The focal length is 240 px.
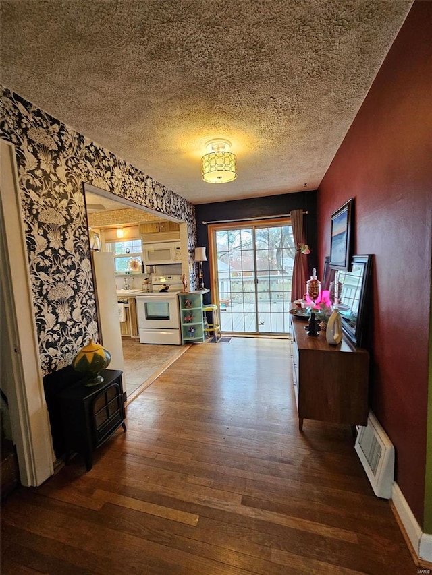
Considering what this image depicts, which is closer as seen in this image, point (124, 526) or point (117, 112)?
point (124, 526)

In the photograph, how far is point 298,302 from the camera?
315 cm

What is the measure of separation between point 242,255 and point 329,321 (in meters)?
2.91

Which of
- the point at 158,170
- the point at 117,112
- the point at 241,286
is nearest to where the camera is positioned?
the point at 117,112

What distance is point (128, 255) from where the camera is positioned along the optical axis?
513 centimetres

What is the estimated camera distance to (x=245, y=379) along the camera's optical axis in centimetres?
292

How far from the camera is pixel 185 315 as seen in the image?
4387 millimetres

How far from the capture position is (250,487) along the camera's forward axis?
4.99 ft

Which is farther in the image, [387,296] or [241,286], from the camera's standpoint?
[241,286]

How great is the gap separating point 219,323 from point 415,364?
12.6 feet

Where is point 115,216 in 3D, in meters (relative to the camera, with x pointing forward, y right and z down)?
(4.61, -1.97, -1.40)

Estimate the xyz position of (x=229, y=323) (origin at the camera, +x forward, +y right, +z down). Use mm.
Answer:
(4902, 288, 745)

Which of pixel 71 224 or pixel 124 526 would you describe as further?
pixel 71 224

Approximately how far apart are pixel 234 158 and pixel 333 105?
0.86 m

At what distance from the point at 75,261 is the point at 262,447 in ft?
6.93

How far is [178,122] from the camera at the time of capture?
6.19 feet

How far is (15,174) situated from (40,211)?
0.83ft

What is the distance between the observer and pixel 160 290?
462 centimetres

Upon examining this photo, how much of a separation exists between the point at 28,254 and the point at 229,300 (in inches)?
144

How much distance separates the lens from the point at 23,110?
1.56 m

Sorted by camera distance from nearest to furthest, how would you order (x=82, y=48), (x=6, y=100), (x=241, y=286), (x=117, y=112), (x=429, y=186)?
(x=429, y=186), (x=82, y=48), (x=6, y=100), (x=117, y=112), (x=241, y=286)

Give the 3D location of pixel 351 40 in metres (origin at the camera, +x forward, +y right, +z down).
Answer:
(1.23, 0.71, -1.30)

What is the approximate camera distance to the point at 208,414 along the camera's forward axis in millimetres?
2273
